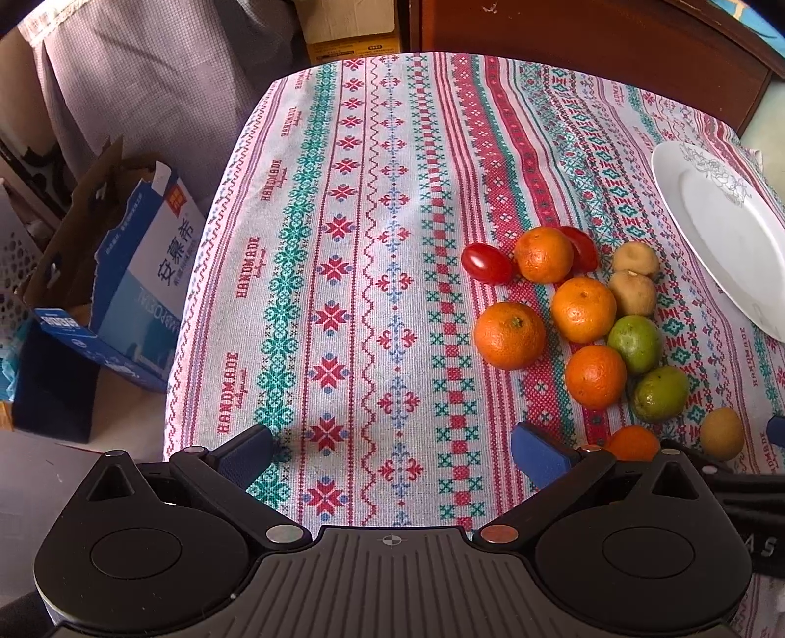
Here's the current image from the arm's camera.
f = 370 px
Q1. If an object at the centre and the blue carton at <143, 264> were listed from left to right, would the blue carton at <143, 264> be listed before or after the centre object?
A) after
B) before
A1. B

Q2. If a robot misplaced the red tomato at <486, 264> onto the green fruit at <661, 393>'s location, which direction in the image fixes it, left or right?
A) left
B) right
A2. A

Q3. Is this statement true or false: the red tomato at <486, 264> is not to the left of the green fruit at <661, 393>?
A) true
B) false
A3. B

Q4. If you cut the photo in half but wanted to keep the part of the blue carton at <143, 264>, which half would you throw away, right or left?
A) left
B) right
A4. B

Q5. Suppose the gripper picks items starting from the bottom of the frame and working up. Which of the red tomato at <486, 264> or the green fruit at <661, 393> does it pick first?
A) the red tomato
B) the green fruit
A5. B

